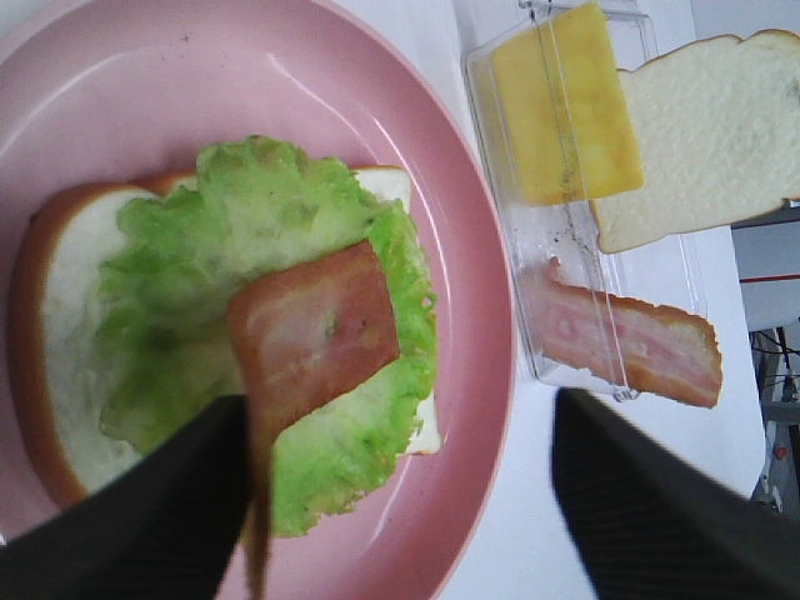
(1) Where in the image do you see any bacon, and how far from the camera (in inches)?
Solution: x=320, y=331, 7.0 inches
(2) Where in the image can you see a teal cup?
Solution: Can't see any teal cup.
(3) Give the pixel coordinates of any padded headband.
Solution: No padded headband in view.
